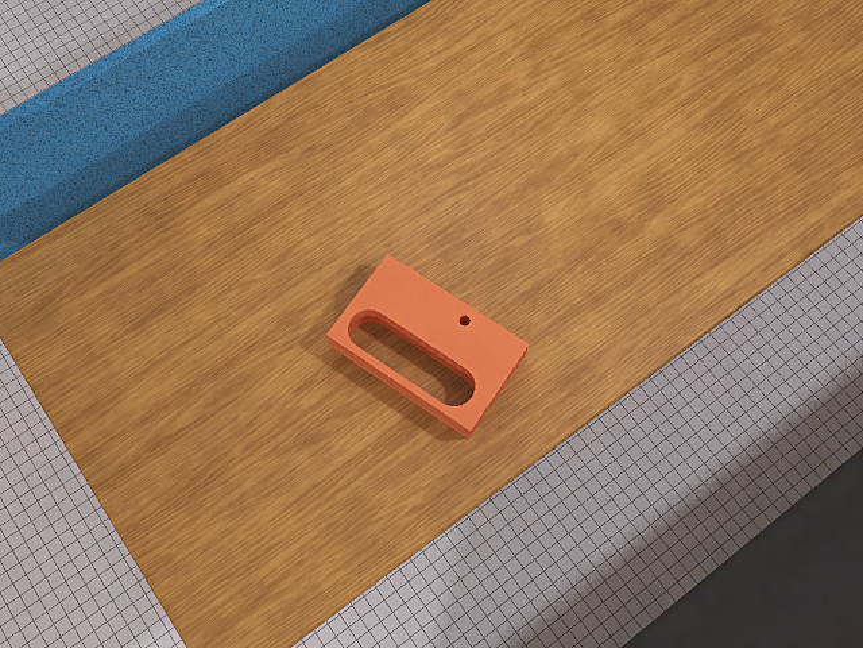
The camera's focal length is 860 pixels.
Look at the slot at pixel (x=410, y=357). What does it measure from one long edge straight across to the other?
2 inches
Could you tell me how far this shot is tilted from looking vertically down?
19 degrees
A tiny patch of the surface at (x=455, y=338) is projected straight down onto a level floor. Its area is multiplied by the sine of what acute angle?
90 degrees
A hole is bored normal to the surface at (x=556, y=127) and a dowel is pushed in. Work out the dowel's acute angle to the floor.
90 degrees
